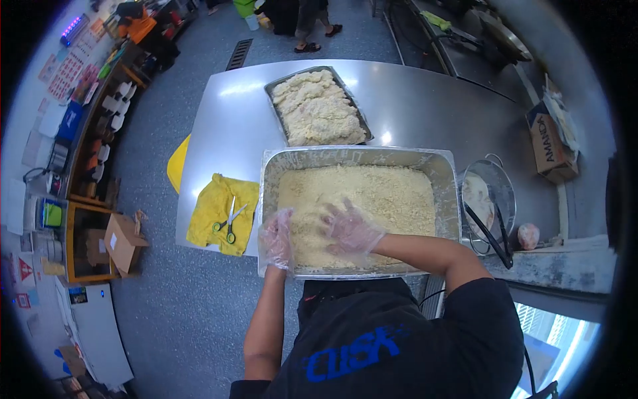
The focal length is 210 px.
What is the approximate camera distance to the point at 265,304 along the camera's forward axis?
38.9cm

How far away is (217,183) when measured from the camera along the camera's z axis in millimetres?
657

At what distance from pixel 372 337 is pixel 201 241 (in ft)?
2.082

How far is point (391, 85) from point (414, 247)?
1.357 m

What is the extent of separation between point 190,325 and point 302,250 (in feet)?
5.475

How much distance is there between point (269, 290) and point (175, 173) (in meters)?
1.021

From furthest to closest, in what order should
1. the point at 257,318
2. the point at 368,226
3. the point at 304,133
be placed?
1. the point at 304,133
2. the point at 368,226
3. the point at 257,318

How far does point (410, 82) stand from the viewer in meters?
1.007

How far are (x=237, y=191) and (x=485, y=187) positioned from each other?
2.871 ft

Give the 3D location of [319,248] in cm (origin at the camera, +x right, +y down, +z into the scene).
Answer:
(2.9, 12.2, 54.4)

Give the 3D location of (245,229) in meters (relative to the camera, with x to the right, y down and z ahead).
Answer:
(-0.205, 0.084, 0.633)

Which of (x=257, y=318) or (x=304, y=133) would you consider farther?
(x=304, y=133)

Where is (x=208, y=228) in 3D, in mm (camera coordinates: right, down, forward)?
(-348, 89, 649)

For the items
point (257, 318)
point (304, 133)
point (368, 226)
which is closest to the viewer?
point (257, 318)

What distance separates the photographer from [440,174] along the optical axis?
0.511 meters

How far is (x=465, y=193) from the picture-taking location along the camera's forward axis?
1.756ft

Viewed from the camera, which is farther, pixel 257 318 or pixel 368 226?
pixel 368 226

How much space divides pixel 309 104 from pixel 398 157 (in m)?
0.304

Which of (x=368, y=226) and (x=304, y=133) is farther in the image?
(x=304, y=133)

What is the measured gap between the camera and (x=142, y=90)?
5.408ft

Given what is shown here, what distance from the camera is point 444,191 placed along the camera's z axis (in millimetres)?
501

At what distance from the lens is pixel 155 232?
1583mm

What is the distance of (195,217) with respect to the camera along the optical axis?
0.665 metres
